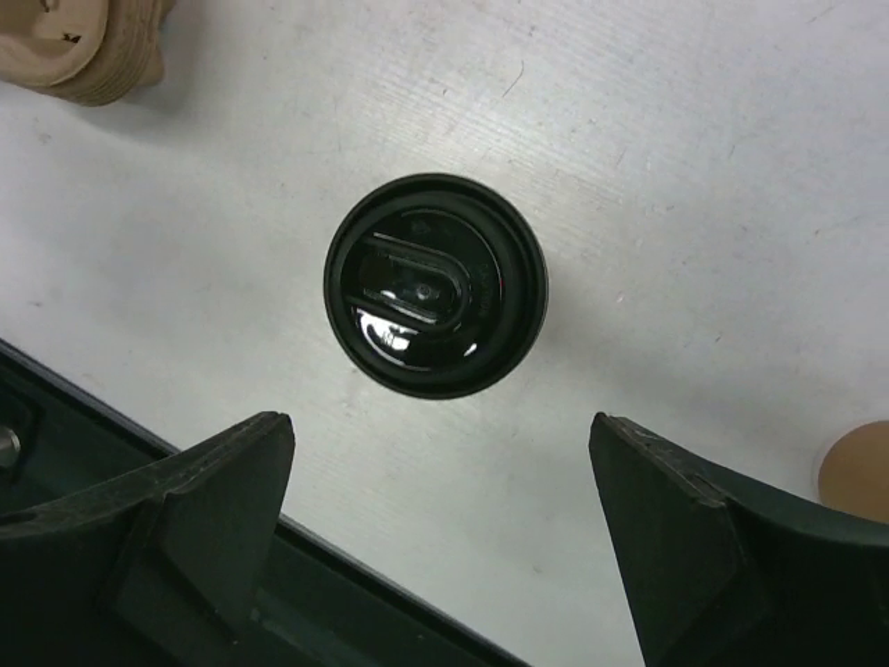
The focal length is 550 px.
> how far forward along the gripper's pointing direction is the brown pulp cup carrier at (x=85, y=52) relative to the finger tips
Roughly 17.7 cm.
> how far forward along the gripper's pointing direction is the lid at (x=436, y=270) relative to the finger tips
Roughly 6.5 cm.
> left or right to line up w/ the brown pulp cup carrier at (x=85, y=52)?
It's left for the brown pulp cup carrier at (x=85, y=52).
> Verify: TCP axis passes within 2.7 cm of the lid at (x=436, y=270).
Yes
